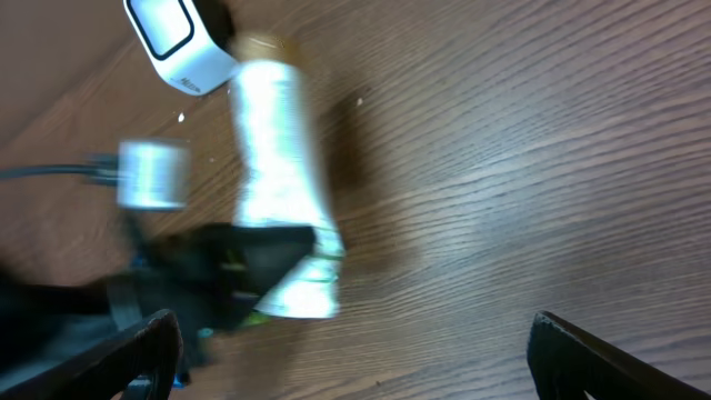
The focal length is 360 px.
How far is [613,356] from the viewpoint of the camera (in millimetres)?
67

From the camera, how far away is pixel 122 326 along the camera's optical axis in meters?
0.199

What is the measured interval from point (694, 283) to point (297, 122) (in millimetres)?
311

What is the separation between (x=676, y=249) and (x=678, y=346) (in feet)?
0.228

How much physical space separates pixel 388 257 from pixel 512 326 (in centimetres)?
12.4

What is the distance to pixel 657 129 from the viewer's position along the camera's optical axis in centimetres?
26.6

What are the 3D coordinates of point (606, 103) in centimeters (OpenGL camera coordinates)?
(20.0, 7.4, -28.1)

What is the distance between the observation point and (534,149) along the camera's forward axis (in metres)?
0.302

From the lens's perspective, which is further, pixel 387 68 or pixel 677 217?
pixel 387 68

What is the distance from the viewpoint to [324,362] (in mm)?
386

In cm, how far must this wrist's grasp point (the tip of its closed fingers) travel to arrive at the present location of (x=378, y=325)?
28.2

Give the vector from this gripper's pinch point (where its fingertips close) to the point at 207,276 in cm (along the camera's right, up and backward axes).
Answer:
(-8.5, -1.1, -11.7)

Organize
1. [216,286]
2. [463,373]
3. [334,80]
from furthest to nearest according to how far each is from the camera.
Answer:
1. [334,80]
2. [463,373]
3. [216,286]

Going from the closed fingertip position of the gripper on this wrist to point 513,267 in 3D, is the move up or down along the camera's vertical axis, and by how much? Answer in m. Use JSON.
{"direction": "down", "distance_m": 0.024}

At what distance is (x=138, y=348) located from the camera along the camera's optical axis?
0.255 ft

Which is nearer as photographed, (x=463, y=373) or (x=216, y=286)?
(x=216, y=286)

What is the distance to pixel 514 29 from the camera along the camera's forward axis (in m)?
0.311

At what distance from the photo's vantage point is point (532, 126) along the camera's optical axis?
30.4 cm

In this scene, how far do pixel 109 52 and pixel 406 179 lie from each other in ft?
1.760

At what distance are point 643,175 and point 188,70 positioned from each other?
46.0 cm

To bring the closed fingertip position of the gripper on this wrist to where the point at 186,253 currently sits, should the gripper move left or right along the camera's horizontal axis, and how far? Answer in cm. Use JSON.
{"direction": "left", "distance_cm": 9.9}

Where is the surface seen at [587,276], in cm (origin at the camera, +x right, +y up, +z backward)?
(18.6, -6.2, -28.4)

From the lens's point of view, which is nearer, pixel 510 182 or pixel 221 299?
pixel 221 299

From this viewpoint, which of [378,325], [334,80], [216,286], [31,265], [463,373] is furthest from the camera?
[31,265]

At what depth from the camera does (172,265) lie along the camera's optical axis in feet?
0.702

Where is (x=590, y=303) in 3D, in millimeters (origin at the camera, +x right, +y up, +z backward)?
(188, -83, -282)

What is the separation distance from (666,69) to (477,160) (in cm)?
14.8
